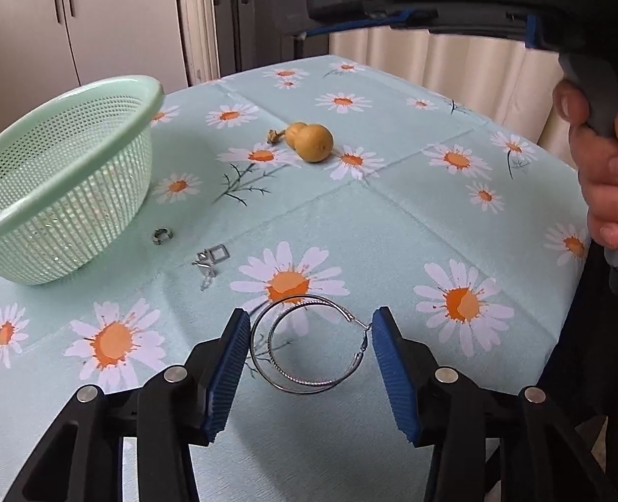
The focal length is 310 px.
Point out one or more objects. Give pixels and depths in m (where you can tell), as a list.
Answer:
- green mesh basket [60,183]
- little open ring [162,235]
- hoop earrings [307,344]
- small square silver earring [210,260]: 0.181 m
- tan gourd charm [310,141]: 0.229 m
- daisy tablecloth [413,213]: 0.209 m

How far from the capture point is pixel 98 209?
146mm

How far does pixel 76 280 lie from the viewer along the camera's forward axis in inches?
6.53

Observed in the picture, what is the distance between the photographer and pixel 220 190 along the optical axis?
224mm

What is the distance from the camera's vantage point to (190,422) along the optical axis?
0.218 ft

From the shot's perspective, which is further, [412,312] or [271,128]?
[271,128]

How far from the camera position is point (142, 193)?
20.1cm

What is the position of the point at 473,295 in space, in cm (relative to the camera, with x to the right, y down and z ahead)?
(9.6, 2.7, 16.3)

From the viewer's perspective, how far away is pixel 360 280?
0.565 ft

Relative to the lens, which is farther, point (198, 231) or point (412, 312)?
point (198, 231)

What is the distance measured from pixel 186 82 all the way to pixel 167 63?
150 millimetres

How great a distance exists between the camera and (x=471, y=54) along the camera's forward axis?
2.190 ft

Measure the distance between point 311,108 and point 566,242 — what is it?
0.289m

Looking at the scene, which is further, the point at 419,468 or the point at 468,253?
the point at 468,253

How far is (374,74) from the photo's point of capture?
1.361 ft

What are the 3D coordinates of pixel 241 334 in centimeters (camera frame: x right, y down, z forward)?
(-2.5, 3.1, 11.0)

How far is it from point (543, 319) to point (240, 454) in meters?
0.183
